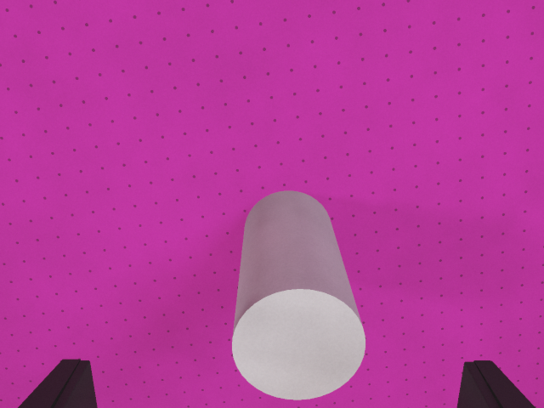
I want to know how far the spot at (26, 359) is from the camera. (in cm)
=> approx. 26.0 cm
Estimate the camera's range to the cylinder near (294, 302). (in cm)
=> approx. 14.7 cm
From where this photo was taken, how far away is the spot at (278, 116)? (in cm)
=> approx. 21.4 cm
What's the straight distance from the spot at (172, 178) over to the cylinder near (294, 302)? (in cm)
=> approx. 10.2 cm
Am I right that the spot at (407, 386) is closer to the camera than the spot at (144, 101), or not?
=> no
What's the distance to the spot at (49, 293) from the camera position? (in cm)
=> approx. 24.6 cm
How far is the spot at (278, 116) located from the spot at (154, 2)? (in cm)
=> approx. 6.8 cm
